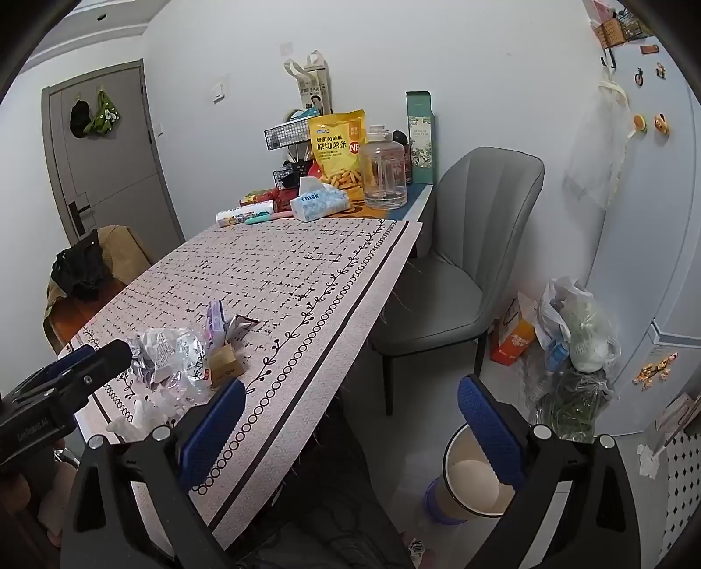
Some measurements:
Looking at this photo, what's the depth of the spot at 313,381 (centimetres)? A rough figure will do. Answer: Roughly 28 cm from the viewpoint.
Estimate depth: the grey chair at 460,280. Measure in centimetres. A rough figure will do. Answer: About 89 cm.
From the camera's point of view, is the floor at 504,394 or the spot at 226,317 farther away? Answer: The floor at 504,394 is further.
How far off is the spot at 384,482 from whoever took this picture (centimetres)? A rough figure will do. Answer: About 77 cm.
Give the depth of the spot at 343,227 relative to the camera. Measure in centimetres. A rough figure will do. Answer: Depth: 60 cm.
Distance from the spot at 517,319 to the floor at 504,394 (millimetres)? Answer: 321 mm
